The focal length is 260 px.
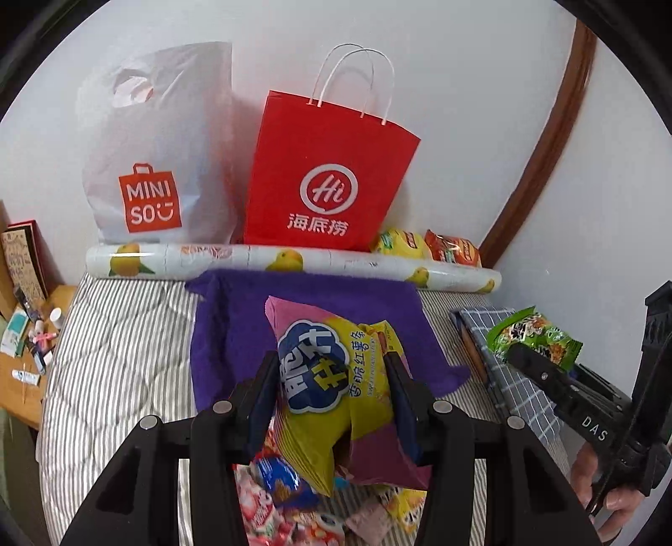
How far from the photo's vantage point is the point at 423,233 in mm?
631

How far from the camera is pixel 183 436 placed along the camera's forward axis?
0.202ft

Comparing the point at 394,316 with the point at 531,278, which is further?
the point at 531,278

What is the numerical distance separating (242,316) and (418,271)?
0.315 meters

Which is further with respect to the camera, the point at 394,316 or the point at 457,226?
the point at 457,226

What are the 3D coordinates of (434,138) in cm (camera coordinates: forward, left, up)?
(43.9, -21.5, 32.1)

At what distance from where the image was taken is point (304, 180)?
336 mm

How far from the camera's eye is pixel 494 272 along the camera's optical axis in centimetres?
56.5

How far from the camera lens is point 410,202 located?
551 mm

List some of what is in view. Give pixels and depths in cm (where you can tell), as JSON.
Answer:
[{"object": "white MINISO plastic bag", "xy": [160, 168], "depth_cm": 23.7}, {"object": "purple towel", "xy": [319, 303]}, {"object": "red paper bag", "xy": [332, 177], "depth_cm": 33.9}, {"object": "cluttered wooden table", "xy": [25, 336]}, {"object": "lemon-print roll", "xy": [294, 261], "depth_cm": 37.1}]

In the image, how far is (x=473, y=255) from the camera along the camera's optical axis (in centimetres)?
61.8

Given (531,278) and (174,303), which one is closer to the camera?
(174,303)

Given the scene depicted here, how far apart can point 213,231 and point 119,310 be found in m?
0.189

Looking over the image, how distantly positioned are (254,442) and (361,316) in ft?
1.155

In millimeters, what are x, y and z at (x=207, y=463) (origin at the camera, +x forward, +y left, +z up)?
(48, 31, -42)

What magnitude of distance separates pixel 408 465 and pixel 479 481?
0.325m

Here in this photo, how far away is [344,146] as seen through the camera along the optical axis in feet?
1.007

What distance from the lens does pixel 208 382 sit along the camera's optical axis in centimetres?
23.2
